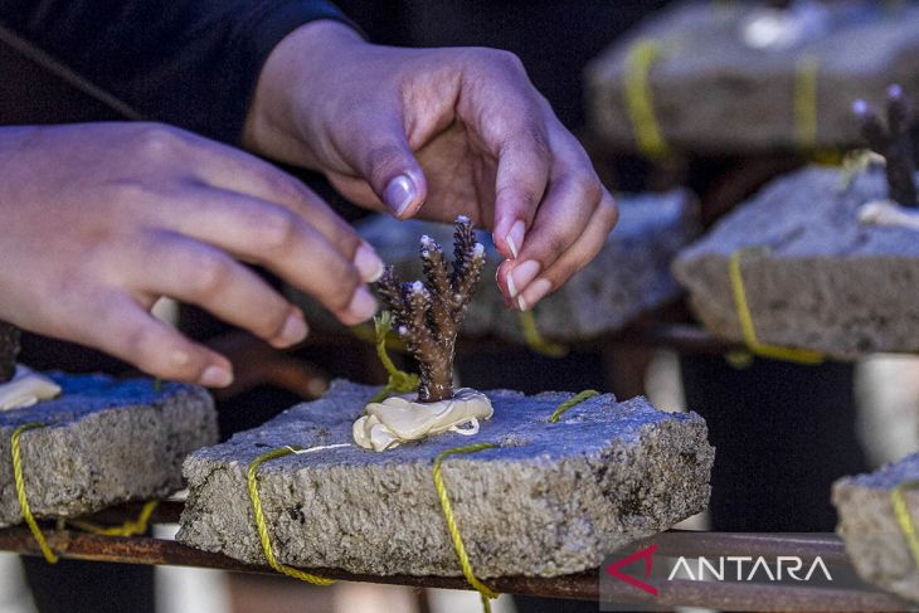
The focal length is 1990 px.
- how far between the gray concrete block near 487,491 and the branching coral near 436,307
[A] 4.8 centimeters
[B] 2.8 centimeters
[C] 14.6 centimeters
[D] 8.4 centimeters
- [D] 8.4 centimeters
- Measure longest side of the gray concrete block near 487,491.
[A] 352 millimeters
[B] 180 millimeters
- [B] 180 millimeters
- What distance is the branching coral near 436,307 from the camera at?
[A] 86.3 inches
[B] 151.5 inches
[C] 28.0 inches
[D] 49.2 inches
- [C] 28.0 inches
